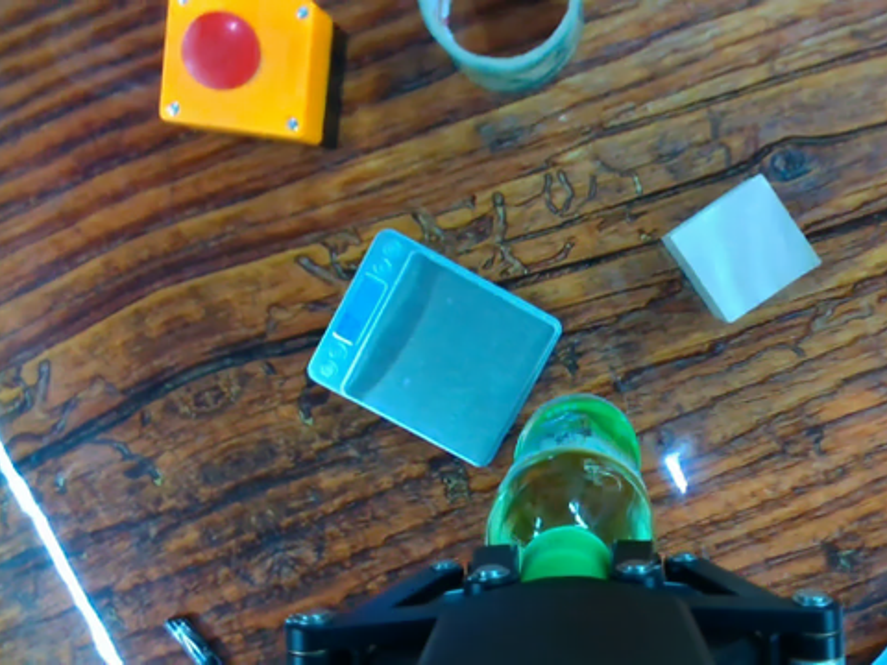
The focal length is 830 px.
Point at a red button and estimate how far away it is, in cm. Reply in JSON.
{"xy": [222, 54], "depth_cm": 42.6}
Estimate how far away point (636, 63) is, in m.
0.498
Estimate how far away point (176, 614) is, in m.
0.542
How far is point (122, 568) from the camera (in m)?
0.539
